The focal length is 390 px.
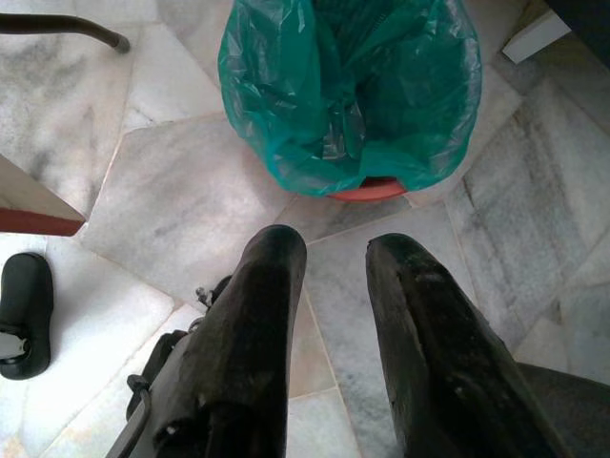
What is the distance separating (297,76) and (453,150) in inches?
7.08

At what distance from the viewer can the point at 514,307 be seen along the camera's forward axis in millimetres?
697

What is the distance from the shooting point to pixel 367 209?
2.175 feet

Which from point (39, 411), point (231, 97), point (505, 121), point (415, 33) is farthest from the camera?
point (505, 121)

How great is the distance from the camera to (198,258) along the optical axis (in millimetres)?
637

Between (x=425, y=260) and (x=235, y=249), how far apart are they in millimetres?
581

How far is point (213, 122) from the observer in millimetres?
640

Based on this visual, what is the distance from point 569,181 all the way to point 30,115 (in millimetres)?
937

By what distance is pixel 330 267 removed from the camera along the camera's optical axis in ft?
2.154

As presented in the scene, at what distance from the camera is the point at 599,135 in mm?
712

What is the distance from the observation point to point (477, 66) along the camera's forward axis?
1.321 ft

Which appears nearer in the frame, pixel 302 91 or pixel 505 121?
pixel 302 91

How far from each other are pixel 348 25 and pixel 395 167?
0.636ft

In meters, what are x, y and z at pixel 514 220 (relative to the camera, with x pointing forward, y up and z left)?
(0.695, 0.009, -0.382)

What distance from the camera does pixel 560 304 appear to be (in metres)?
0.708

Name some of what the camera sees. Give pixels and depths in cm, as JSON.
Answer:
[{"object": "green-lined bin", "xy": [349, 92], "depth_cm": 59.8}]

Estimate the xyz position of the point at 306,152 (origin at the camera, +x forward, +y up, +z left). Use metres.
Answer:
(0.413, 0.079, -0.002)

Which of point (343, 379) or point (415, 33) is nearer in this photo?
point (415, 33)
